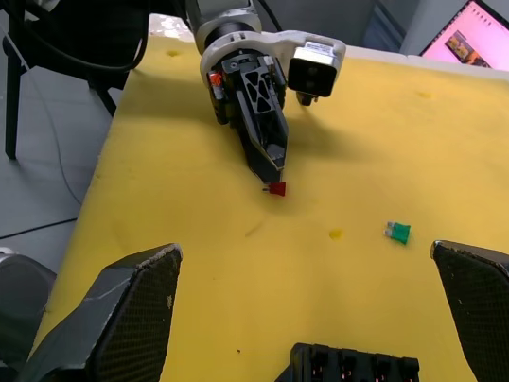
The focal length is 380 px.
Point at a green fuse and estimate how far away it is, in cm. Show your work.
Location: (395, 231)
Opposite edges: (386, 229), (408, 234)
Span in the image = sqrt((408 - 386)^2 + (234 - 229)^2) = 23 px
Actual span ≈ 1.7 cm
Depth = focal length * actual span / span in the image = 380 * 1.7 / 23 = 28.1 cm
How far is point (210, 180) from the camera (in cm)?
29.1
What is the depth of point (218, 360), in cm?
20.1
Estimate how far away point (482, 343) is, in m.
0.082
